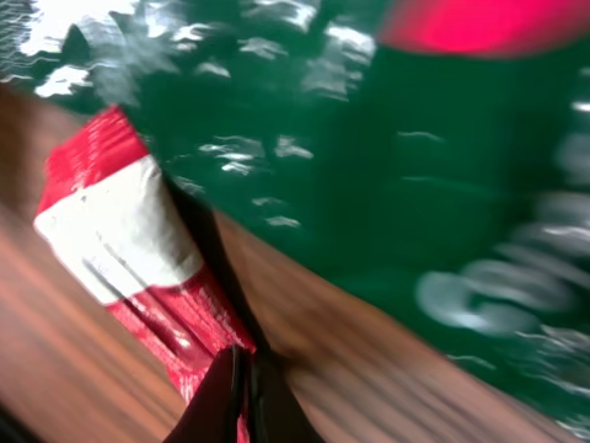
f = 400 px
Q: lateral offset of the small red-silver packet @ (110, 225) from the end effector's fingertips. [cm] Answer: left: 2.6 centimeters
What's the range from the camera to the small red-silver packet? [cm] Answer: 7.8 centimeters
